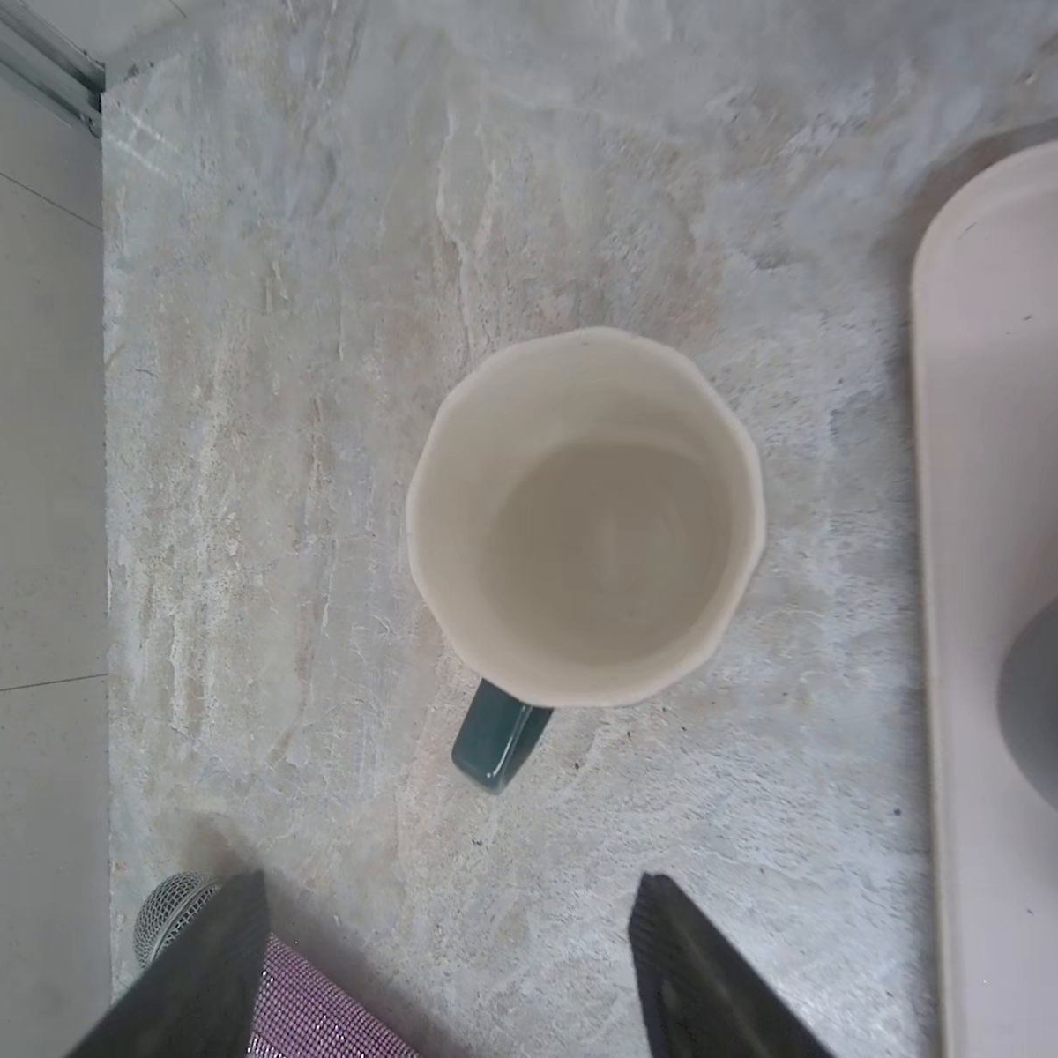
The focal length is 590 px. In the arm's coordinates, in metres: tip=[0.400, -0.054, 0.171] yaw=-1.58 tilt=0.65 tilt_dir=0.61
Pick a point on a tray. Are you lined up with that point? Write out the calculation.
Tray: pixel (1051, 413)
Spot straight below the gripper: (601, 714)
Error right in the picture ≈ 0.143 m
Error up in the picture ≈ 0.100 m
Picture right, in the arm's axes = (cos(yaw), sin(yaw)) = (cos(-1.58), sin(-1.58)) = (-0.009, -1.000)
Picture up, in the arm's axes = (-sin(yaw), cos(yaw)) = (1.000, -0.009)
Move = error right × picture right + error up × picture up = 0.143 × (-0.009, -1.000) + 0.100 × (1.000, -0.009) = (0.099, -0.144) m
Goal = tip + move = (0.400, -0.054) + (0.099, -0.144) = (0.499, -0.198) m
Length of the move = √(0.099² + (-0.144)²) = 0.175 m
Lined up (within 0.02 m)? 0.175 ≥ 0.02, so no
